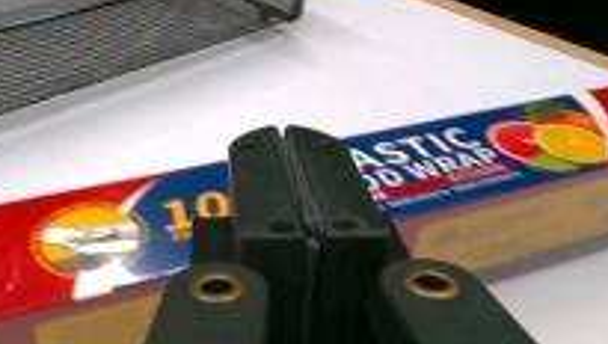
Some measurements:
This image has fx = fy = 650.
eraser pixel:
eraser not visible
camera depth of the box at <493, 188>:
9.6 in
